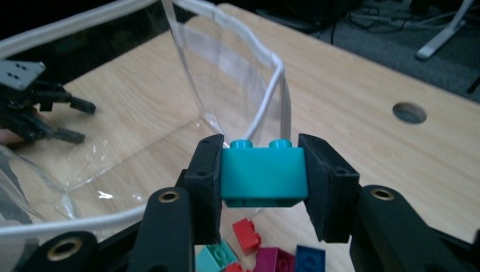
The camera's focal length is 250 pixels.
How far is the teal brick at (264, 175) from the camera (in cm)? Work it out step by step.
Actual size ~ 2.2 cm
Opposite edges: (264, 147), (264, 206)
Size in pixels = 206 - 147 = 59 px
Distance from the camera = focal length * actual size / size in pixels = 250 * 2.2 / 59 = 9.3 cm
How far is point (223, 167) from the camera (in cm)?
9.1
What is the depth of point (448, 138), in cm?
35.8
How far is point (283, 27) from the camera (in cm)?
58.3
